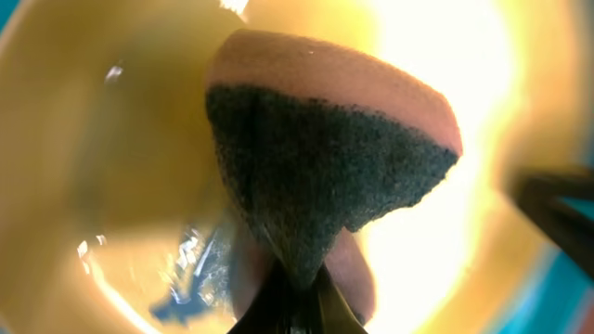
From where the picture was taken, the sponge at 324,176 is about 8.4 centimeters away.
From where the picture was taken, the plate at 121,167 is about 8.7 centimeters away.
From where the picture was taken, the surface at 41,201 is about 8.2 centimeters away.
